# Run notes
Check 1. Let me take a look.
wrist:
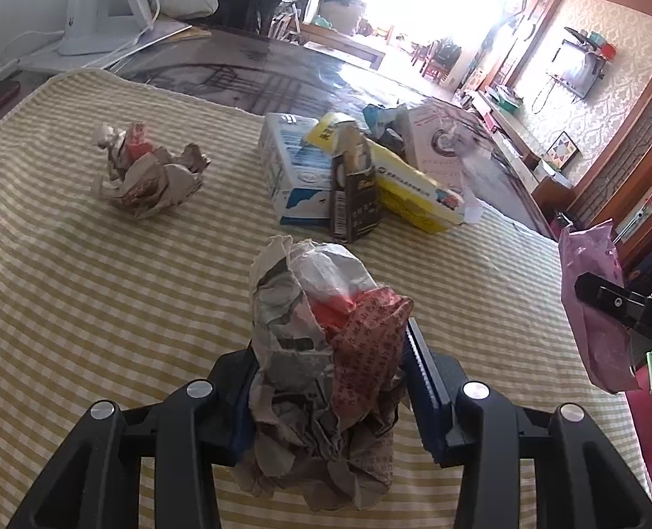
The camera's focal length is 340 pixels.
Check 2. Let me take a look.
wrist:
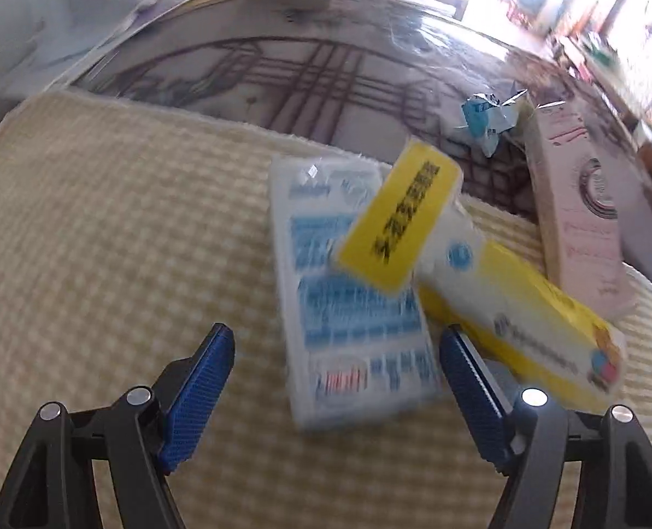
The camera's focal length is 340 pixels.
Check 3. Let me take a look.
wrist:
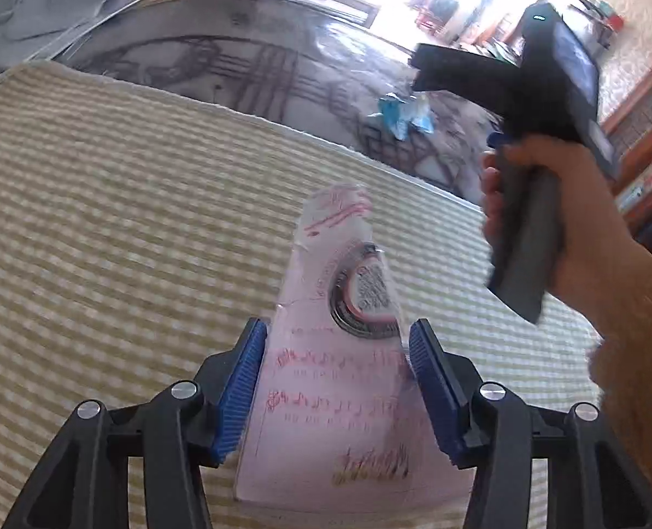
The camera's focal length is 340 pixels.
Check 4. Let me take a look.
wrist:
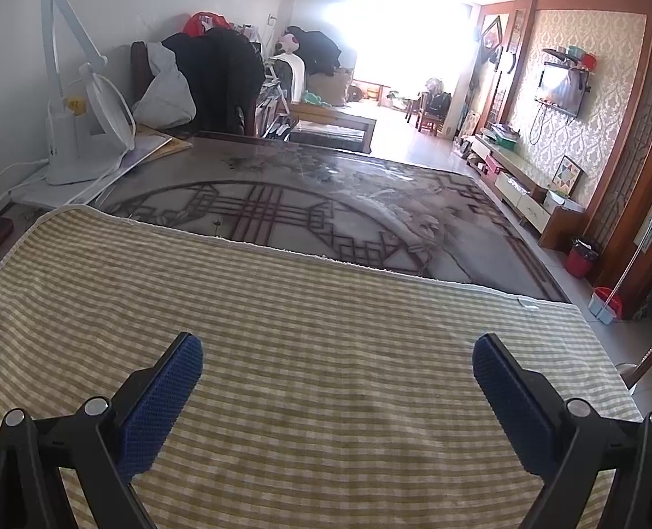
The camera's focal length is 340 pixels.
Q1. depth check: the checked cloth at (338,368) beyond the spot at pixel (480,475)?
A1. Yes.

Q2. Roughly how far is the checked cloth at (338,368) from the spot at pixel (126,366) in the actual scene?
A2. About 16.9cm.

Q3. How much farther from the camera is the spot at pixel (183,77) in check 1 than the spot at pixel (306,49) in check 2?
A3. 7.5cm.

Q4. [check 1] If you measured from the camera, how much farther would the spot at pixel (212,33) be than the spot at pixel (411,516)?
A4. About 38.3cm.

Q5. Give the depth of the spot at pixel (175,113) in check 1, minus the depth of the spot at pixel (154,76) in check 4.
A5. -36.2cm.

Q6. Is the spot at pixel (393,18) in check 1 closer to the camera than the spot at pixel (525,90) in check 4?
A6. No.

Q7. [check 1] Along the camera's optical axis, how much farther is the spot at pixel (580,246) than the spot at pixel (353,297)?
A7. About 8.6cm.

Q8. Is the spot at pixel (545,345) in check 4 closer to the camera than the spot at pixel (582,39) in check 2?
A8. Yes.

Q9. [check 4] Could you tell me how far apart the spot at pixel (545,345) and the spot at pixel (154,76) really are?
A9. About 93.9cm.

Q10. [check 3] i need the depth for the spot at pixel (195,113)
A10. About 24.1cm.

